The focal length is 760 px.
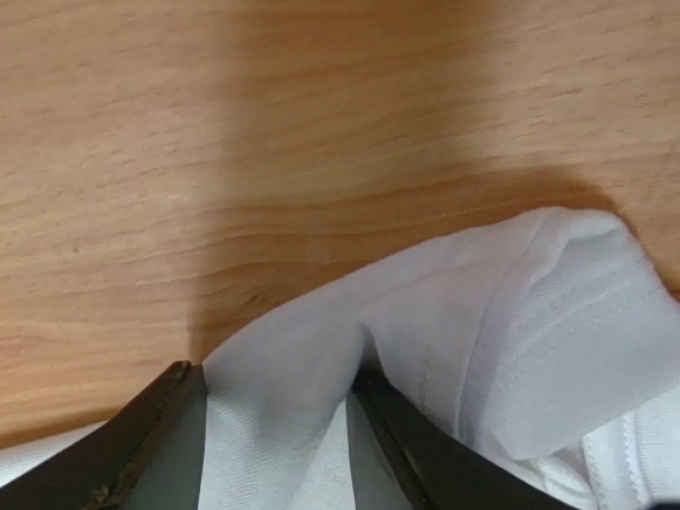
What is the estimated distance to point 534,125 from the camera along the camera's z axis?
123mm

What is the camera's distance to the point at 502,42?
11.7 centimetres

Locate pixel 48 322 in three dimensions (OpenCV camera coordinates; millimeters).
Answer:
(-59, 14, 148)

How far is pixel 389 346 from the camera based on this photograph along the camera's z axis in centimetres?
14.0

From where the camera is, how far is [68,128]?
127 millimetres

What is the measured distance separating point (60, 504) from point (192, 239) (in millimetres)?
66

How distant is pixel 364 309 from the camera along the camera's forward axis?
0.138 meters

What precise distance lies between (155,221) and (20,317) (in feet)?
0.127

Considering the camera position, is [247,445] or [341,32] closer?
[341,32]

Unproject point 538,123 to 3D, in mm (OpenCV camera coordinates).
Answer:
(31, -21, 123)

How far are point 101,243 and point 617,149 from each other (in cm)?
9.1

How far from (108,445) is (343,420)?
64 millimetres

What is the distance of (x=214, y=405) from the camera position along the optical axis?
0.151 m

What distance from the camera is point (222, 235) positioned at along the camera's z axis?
0.447 ft

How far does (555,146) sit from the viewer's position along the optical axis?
0.409 ft

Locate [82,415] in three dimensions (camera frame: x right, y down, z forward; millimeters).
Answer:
(-57, 36, 161)

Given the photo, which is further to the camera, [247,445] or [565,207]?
[247,445]

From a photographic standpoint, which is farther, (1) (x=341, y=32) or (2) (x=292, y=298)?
(2) (x=292, y=298)

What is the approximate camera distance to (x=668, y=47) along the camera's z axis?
116mm

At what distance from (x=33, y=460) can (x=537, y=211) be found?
0.401ft

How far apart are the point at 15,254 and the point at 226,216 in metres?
0.043
